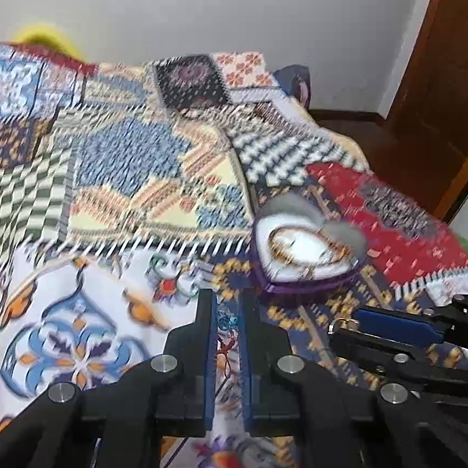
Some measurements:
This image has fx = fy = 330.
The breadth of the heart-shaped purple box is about 9 cm.
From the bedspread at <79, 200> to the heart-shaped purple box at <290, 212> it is 19 cm.
